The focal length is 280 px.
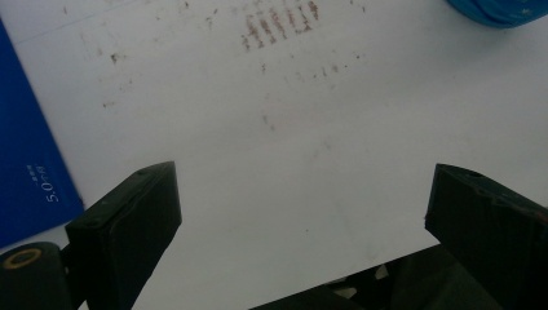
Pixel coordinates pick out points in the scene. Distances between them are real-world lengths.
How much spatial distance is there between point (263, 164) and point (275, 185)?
0.073 feet

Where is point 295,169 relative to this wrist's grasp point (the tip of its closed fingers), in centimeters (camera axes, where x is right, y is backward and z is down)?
(0.9, -14.1, 0.6)

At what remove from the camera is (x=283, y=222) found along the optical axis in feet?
0.84

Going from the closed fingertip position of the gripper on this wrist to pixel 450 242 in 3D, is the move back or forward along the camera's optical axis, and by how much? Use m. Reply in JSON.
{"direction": "back", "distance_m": 0.031}

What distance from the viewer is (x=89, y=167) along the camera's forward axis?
0.25 meters

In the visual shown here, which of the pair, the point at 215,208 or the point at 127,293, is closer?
the point at 127,293

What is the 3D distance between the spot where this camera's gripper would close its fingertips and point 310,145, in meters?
0.14

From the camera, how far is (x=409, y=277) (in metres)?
0.41

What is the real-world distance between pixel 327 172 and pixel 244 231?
0.306 feet

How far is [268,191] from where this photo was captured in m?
0.26

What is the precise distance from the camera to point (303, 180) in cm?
25.5

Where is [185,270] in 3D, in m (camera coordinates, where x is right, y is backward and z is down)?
(-0.083, -0.260, 0.107)

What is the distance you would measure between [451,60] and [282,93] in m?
0.15

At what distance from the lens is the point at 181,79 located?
0.25 m

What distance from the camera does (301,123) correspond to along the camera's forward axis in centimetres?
25.2

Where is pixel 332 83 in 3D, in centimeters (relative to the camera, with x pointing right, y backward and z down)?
(5.2, -25.0, -6.4)

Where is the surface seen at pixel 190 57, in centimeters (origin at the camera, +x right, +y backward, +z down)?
(-7.4, -24.7, -8.7)

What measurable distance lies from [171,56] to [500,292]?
26.1cm

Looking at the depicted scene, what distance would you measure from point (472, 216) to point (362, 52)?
0.21 meters

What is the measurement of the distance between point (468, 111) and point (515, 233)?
0.768 feet

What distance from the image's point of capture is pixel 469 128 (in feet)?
0.83

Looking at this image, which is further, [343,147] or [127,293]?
[343,147]

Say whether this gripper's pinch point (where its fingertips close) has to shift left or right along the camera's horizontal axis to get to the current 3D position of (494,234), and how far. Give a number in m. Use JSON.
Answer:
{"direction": "right", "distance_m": 0.043}

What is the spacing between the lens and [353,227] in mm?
258
